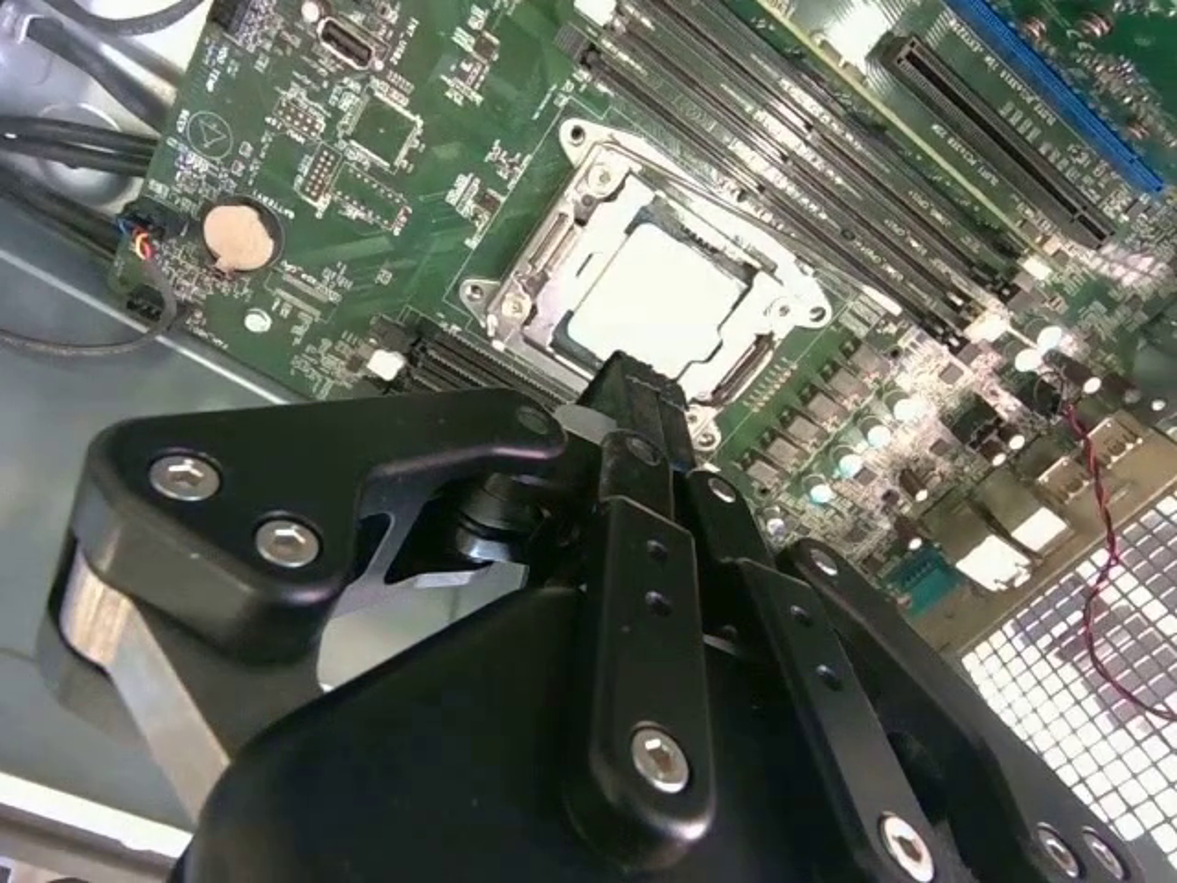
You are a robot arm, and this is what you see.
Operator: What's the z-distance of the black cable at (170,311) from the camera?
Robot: I'd estimate 21.6cm.
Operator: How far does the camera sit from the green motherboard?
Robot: I'd say 22.8cm.
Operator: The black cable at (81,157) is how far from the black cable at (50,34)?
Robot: My estimate is 3.3cm.
